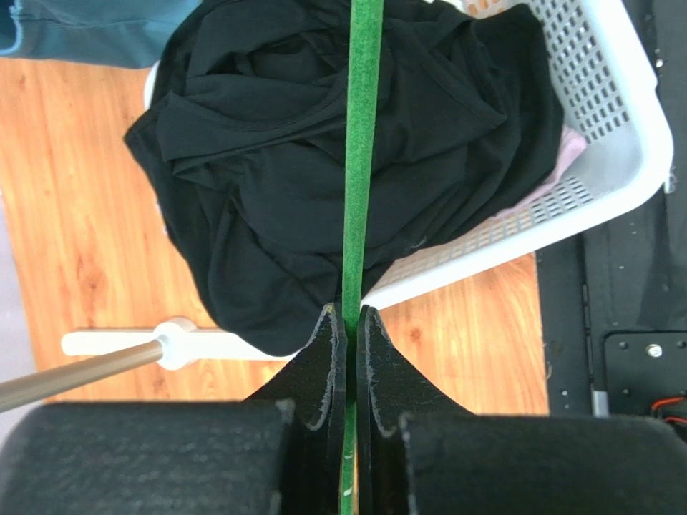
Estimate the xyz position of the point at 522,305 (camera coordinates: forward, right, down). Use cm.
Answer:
(40.9, 16.0, 4.3)

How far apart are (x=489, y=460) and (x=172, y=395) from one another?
0.629 meters

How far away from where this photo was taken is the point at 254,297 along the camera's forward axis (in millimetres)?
361

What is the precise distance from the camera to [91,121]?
59.0 centimetres

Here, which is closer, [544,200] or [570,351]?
[544,200]

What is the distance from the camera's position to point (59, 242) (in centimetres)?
64.2

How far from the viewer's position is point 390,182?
32.5 cm

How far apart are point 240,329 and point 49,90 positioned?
47.3 centimetres

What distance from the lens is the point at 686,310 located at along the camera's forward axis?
1.159ft

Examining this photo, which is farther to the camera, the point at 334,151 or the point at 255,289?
the point at 255,289

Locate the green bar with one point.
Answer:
(362,161)

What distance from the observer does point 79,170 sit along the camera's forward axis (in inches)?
23.98

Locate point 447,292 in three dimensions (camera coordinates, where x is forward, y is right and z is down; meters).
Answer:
(0.434, 0.098, 0.033)

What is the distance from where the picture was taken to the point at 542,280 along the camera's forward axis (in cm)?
40.6

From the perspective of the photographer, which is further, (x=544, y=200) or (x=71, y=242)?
(x=71, y=242)

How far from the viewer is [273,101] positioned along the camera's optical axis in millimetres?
314

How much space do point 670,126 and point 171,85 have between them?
40.1 centimetres

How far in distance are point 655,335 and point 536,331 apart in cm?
9.1
